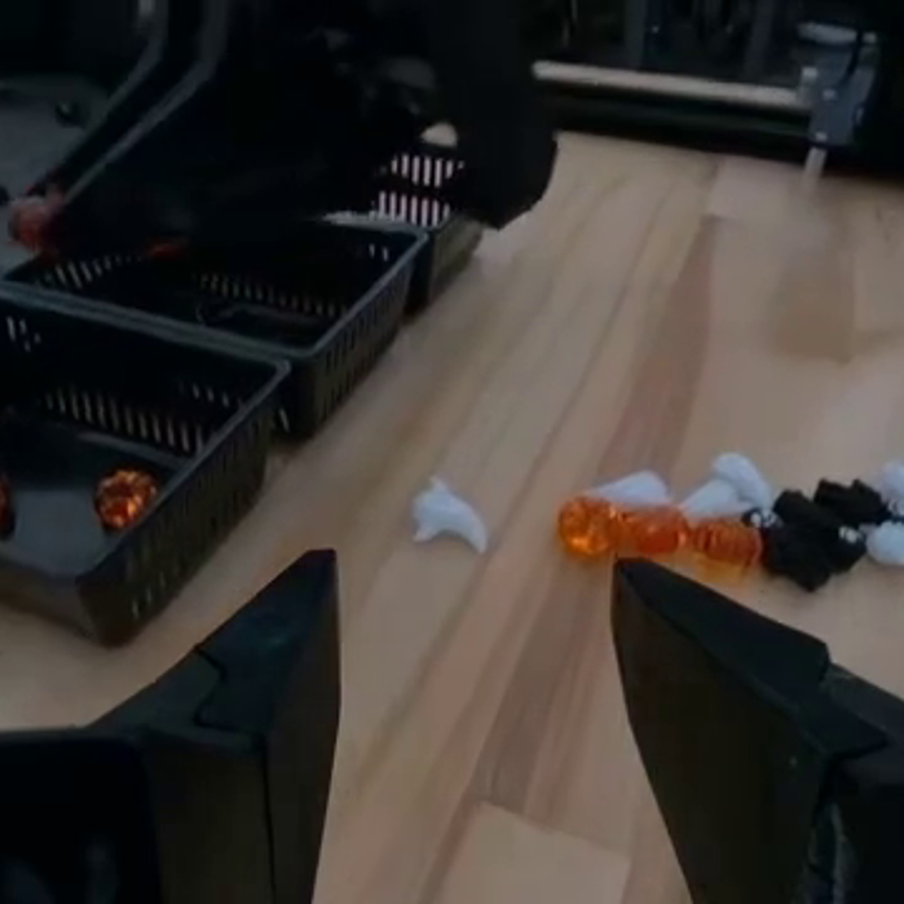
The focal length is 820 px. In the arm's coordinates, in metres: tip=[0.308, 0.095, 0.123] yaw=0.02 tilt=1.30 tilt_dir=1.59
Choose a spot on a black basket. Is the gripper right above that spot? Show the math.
Black basket: at (16, 390)
Where the gripper would land: below the picture
Gap right in the picture: about -0.190 m
Gap up in the picture: about 0.216 m
Picture right, in the arm's axes = (cos(yaw), sin(yaw)) = (cos(0.02), sin(0.02)) = (1.000, 0.020)
Picture up, in the arm's axes = (-sin(yaw), cos(yaw)) = (-0.020, 1.000)
Move = gap right * picture right + gap up * picture up = -0.190 * (1.000, 0.020) + 0.216 * (-0.020, 1.000) = (-0.194, 0.212) m
Target = tip + move = (0.308, 0.095) + (-0.194, 0.212) = (0.114, 0.307) m
Length of the move = sqrt((-0.194)^2 + 0.212^2) = 0.287 m
Lined up (within 0.02 m)? 0.287 >= 0.02, so no
